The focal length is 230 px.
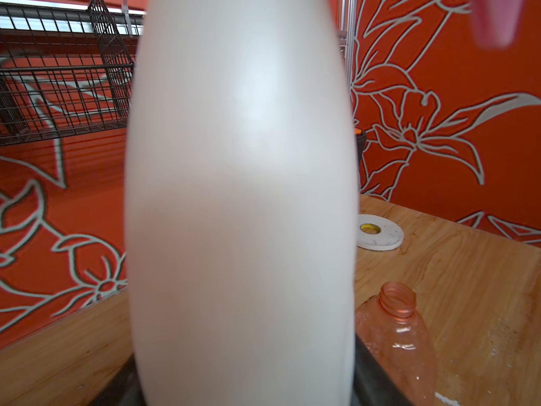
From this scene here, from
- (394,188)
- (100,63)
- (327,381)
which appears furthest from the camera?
(394,188)

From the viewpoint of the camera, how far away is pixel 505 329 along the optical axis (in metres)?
0.311

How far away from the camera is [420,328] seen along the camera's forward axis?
19.9 cm

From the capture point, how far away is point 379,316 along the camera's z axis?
204mm

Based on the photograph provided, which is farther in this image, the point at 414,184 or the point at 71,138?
the point at 414,184

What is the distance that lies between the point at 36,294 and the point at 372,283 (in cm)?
53.9

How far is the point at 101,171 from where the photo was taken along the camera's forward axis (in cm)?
35.6

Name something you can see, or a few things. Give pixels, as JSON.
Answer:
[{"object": "cream-white bottle", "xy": [242, 210]}]

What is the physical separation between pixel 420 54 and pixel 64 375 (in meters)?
0.841

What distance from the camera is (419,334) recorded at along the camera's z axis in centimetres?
19.6

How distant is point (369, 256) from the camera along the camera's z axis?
442mm

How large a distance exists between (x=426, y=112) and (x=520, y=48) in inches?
6.57

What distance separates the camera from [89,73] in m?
0.307

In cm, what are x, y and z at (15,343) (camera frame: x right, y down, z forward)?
(-37.5, 19.3, 31.7)

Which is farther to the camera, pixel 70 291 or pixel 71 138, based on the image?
pixel 70 291

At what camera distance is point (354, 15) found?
1.978 feet

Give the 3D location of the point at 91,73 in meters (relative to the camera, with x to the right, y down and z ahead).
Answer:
(-0.258, -0.175, 0.308)

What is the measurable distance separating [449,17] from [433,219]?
15.69 inches
